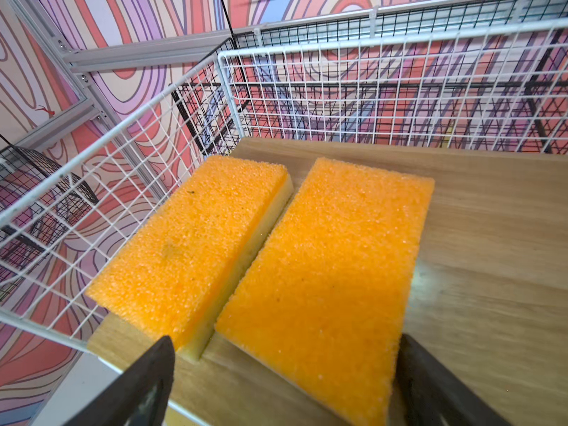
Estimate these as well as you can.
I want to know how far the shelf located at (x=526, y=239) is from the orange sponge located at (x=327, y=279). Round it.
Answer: 11 centimetres.
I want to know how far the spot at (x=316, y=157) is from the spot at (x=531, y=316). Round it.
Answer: 15 centimetres.
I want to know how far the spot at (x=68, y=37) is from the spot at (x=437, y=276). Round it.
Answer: 73 centimetres.
